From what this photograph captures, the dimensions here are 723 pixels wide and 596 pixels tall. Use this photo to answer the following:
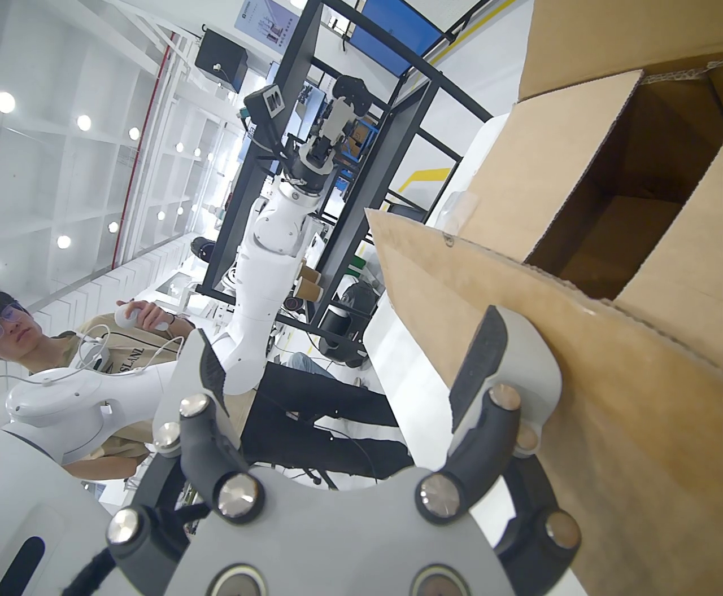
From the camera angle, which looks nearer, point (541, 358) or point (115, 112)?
point (541, 358)

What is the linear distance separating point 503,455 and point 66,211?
16.070 feet

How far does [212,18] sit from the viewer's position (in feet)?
7.238

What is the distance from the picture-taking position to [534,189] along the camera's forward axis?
0.189 m

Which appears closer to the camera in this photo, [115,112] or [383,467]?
[383,467]

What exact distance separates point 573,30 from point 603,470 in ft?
0.944

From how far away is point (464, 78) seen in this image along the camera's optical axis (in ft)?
6.767

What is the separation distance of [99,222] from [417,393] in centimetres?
513.7

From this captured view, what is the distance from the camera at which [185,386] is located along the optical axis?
0.089 m

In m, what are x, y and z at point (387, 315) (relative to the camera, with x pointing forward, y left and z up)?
(0.679, -0.089, -0.035)

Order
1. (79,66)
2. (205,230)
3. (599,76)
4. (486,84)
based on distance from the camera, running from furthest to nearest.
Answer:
(205,230) > (79,66) > (486,84) > (599,76)

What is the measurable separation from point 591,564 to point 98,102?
15.782ft

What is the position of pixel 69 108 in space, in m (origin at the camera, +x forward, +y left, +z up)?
(2.613, 3.008, 2.111)

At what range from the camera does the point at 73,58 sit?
2.362m

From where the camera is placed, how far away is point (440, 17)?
2317 mm

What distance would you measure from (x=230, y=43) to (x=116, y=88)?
1.868 meters

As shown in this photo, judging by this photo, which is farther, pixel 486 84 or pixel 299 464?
pixel 486 84

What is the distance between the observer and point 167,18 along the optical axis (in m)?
2.212

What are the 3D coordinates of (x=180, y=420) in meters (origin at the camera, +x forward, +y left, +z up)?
(0.078, 0.048, -0.033)

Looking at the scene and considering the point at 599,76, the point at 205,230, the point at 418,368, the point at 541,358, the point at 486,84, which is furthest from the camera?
the point at 205,230

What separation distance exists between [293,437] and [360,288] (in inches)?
34.47

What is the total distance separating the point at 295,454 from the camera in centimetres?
100.3

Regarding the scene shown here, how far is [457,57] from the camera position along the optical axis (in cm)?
230.2
